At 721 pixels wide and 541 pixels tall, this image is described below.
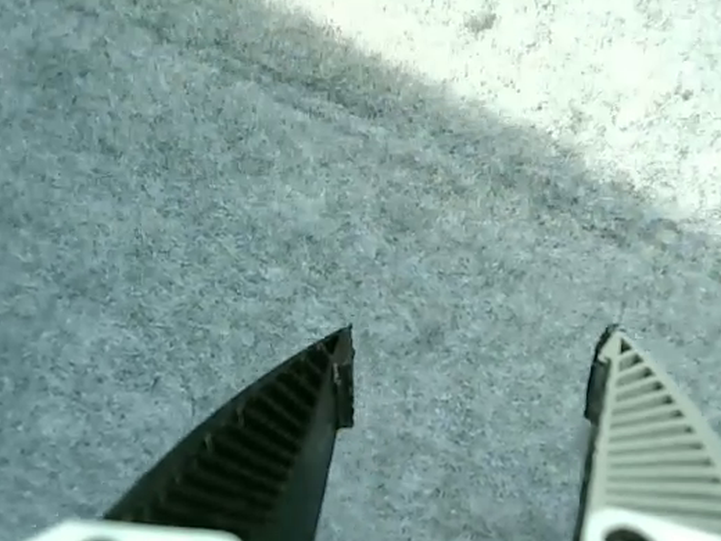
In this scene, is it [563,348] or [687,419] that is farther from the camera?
[563,348]

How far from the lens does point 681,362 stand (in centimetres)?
17.3

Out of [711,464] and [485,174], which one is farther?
[485,174]

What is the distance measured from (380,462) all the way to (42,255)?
113 mm

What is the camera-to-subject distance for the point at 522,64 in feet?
0.58

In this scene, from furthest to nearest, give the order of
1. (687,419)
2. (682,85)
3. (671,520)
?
(682,85)
(687,419)
(671,520)

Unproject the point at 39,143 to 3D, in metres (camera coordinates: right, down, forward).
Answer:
(-0.091, -0.036, 0.183)

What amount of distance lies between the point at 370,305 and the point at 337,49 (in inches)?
2.90

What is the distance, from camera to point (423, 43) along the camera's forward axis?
0.18m

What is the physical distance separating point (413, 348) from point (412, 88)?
0.07 m

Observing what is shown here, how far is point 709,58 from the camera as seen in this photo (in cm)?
17.3

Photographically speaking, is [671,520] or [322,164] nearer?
[671,520]

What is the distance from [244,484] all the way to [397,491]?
96mm

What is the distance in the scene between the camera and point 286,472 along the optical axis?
0.09 m

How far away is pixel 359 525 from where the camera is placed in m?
0.18

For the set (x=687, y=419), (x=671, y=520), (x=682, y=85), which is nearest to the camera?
(x=671, y=520)

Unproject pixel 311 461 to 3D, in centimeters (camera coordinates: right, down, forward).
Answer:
(-0.8, 3.2, 10.5)

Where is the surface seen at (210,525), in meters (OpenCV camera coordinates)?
(-0.019, 0.033, 0.083)

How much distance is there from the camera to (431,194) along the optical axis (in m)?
0.18

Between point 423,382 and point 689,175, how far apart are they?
3.76 inches

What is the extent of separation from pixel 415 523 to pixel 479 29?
141mm

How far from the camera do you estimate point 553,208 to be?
0.18 m

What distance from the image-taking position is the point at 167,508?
0.08 metres
